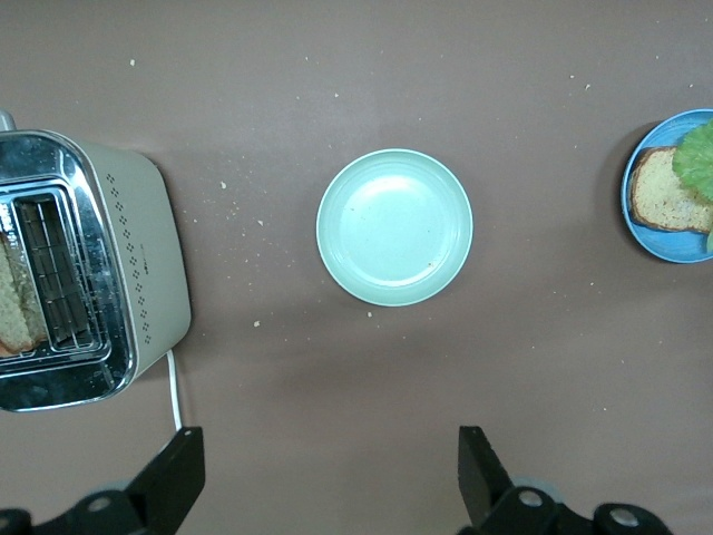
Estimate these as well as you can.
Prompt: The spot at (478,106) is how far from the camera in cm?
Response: Maybe 55.1 cm.

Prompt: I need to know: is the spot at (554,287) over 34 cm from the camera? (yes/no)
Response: yes

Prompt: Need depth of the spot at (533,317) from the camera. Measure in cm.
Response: Somewhere near 59.9 cm.

